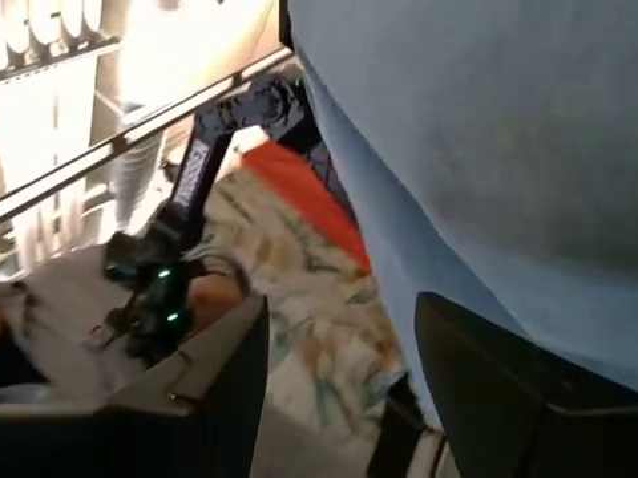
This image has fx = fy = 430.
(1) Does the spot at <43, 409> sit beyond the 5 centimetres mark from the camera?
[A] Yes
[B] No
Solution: [B]
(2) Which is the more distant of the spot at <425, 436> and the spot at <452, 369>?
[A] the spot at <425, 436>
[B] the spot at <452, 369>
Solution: [A]
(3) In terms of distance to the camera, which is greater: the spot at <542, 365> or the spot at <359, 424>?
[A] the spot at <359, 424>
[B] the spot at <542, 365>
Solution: [A]
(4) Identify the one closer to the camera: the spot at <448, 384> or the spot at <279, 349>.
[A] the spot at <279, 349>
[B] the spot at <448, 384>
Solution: [B]
